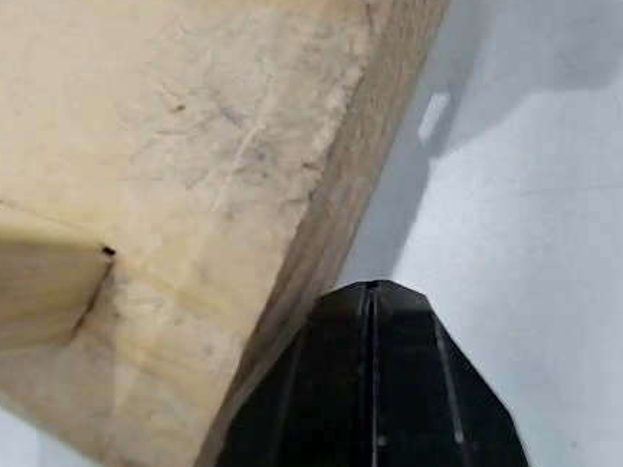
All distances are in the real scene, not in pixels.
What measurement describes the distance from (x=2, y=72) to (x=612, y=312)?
15.6 centimetres

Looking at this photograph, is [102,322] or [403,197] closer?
[102,322]

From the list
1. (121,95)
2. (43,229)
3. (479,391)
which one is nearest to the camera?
(479,391)

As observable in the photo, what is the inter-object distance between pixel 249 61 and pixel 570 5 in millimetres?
91

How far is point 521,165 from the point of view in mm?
106

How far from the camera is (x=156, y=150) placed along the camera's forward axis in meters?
0.098

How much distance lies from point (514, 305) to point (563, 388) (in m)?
0.020

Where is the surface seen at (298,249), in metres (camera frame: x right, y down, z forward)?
(-0.002, 0.003, 0.084)

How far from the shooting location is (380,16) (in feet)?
0.299

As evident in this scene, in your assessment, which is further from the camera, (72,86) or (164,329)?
(72,86)

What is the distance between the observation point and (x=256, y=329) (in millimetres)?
79

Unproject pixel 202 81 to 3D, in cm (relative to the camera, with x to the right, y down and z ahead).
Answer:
(-2.3, -3.2, 10.0)

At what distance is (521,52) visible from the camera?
0.384ft

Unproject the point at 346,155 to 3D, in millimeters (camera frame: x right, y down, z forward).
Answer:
(7, -16, 91)

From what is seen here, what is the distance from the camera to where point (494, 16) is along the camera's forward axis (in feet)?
0.405

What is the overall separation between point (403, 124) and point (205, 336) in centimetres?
7.7

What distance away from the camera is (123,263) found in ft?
0.299

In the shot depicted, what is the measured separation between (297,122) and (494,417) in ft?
0.206

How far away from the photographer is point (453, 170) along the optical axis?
0.363 ft

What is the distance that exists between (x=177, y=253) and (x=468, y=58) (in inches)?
3.68

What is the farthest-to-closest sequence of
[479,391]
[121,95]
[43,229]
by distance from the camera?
[121,95] > [43,229] > [479,391]

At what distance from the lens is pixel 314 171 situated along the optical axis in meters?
0.083
